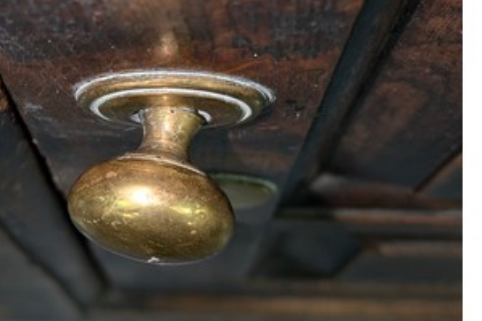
Give the true size of the brass backplate ring at pixel (174, 94) along its longest axis. Reply in plain English.
Somewhere around 6.0 centimeters.
How far is the brass backplate ring at pixel (174, 94) from where the picture was taken? Reply in plain English.
It's 40.6 centimeters away.
